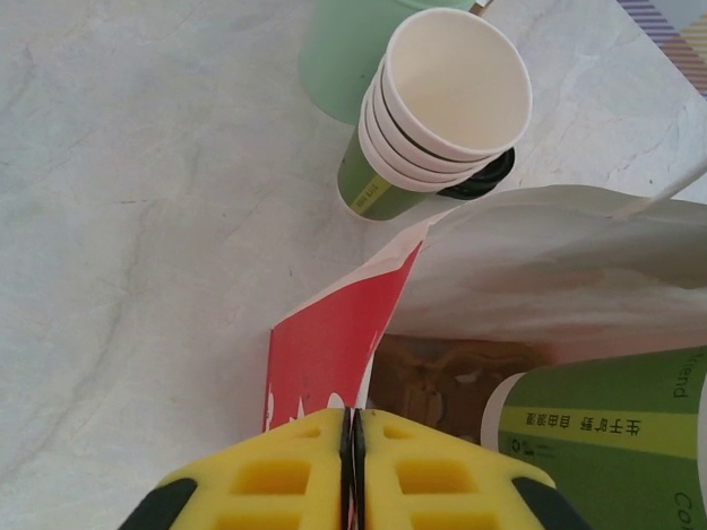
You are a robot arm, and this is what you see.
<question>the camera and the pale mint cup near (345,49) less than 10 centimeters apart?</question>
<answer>No</answer>
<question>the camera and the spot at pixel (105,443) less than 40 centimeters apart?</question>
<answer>Yes</answer>
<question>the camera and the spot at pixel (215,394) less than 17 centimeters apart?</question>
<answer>No</answer>
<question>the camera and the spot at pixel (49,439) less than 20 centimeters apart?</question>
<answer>No</answer>
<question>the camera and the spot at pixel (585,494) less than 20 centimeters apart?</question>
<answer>Yes</answer>
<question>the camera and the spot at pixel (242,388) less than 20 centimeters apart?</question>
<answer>No</answer>
